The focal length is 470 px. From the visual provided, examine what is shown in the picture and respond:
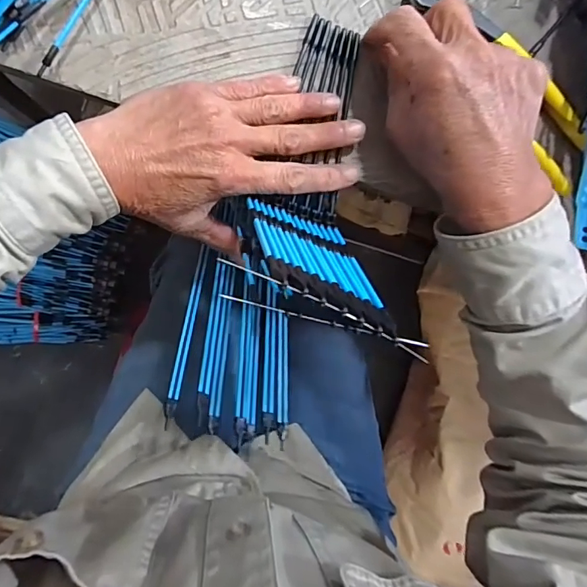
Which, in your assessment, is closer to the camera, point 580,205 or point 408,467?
point 580,205

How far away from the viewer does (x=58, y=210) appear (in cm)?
22.1

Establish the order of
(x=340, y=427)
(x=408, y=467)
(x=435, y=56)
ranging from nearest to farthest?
(x=435, y=56) < (x=340, y=427) < (x=408, y=467)

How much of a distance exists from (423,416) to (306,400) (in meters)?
0.62

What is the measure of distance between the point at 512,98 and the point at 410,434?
3.049ft

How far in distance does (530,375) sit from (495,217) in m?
0.09

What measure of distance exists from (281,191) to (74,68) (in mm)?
144

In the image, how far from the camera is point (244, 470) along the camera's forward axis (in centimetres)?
41.8

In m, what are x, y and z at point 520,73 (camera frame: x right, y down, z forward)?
(0.117, -0.118, 0.250)

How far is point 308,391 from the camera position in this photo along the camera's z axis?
0.53 metres

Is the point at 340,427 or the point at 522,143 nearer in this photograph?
the point at 522,143

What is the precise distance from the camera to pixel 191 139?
0.24m

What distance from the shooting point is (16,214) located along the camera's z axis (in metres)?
0.21

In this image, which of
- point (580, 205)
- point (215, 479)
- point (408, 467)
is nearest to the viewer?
point (580, 205)

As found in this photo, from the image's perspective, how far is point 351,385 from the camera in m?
0.54

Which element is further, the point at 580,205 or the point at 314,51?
the point at 580,205

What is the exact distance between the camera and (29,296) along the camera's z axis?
77.0 centimetres

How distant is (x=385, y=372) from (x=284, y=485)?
0.71 meters

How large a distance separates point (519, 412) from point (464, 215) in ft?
0.39

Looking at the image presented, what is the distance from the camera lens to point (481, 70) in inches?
9.35

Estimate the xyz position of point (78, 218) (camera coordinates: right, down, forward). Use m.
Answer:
(-0.115, -0.041, 0.232)

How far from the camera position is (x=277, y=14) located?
0.27 metres

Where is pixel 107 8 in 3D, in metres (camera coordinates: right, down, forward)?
(-0.112, -0.172, 0.243)
